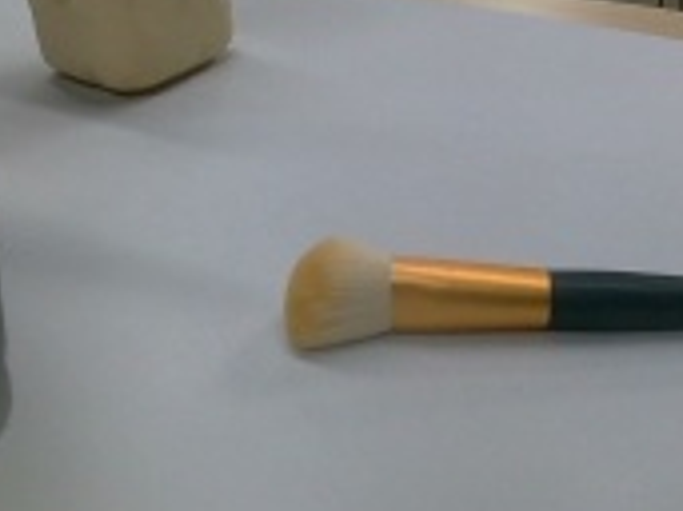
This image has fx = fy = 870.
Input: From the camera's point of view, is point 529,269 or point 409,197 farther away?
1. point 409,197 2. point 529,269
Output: 1. point 409,197
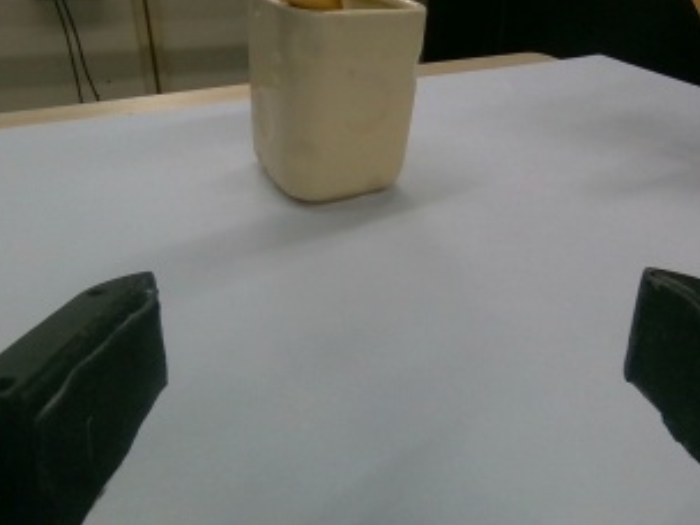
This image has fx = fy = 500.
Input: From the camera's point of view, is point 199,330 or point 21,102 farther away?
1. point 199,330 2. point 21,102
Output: 2. point 21,102
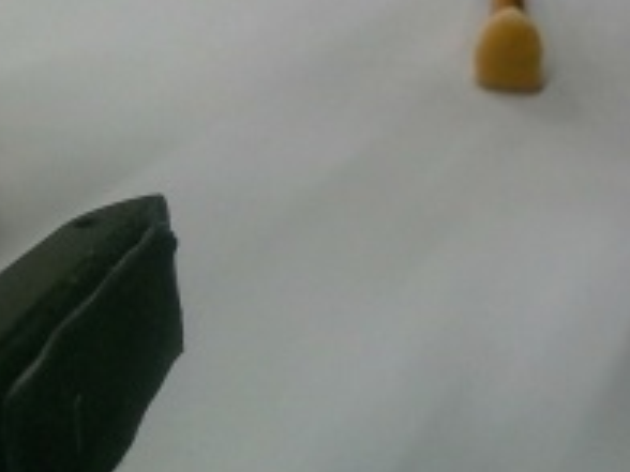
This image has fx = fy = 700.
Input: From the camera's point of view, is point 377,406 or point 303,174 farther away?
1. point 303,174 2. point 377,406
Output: 1. point 303,174
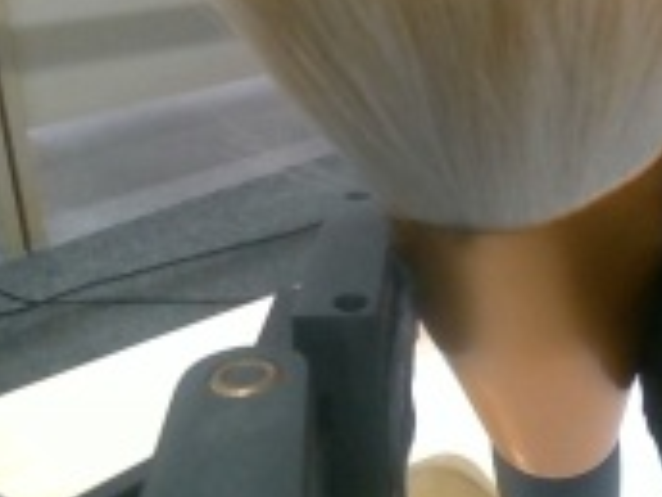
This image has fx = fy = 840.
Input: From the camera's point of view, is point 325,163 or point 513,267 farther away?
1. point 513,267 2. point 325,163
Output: 2. point 325,163
